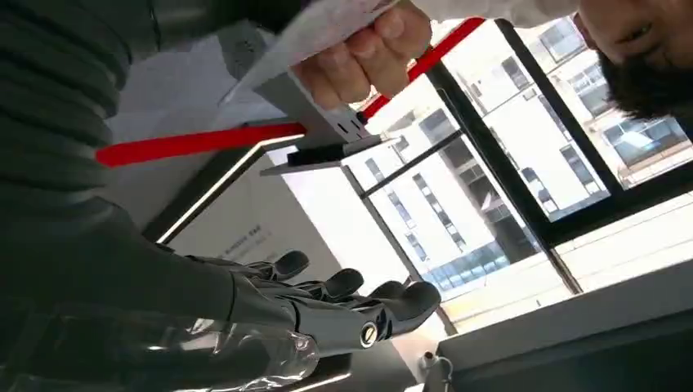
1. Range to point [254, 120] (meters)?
3.206
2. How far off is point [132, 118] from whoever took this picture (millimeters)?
2099
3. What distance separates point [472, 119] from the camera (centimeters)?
305.2
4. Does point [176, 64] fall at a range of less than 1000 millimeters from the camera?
No
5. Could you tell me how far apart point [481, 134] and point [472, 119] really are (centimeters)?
14.9
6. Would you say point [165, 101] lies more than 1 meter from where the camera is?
Yes
